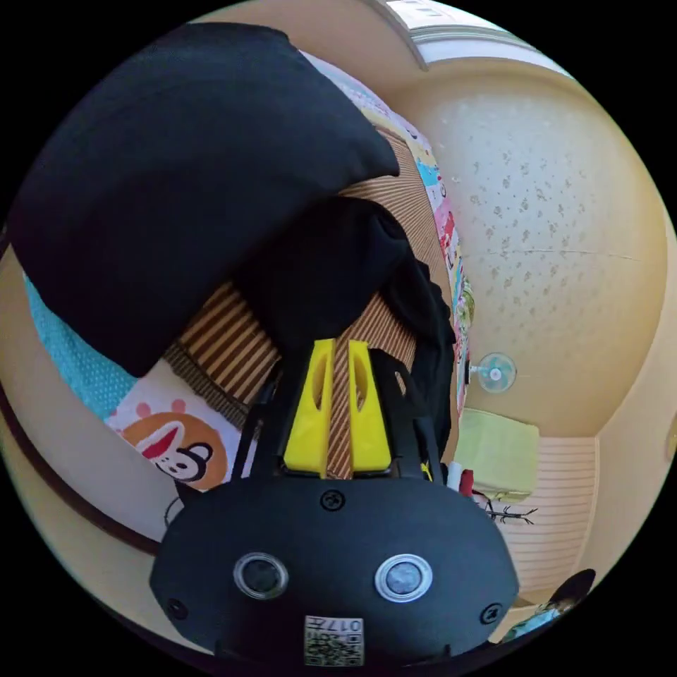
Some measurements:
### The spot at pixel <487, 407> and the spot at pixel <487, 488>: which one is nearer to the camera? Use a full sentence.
Comparing how far the spot at pixel <487, 407> and the spot at pixel <487, 488> are from the camera, the nearer is the spot at pixel <487, 488>.

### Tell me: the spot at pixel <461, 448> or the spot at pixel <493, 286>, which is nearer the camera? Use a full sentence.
Of the spot at pixel <461, 448> and the spot at pixel <493, 286>, the lower depth value goes to the spot at pixel <493, 286>.

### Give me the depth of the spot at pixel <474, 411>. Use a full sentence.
The spot at pixel <474, 411> appears at a camera distance of 2.24 m.

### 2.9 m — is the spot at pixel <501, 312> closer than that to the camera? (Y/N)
Y.

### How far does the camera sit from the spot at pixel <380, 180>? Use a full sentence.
Relative to the camera, the spot at pixel <380, 180> sits at a depth of 0.30 m.

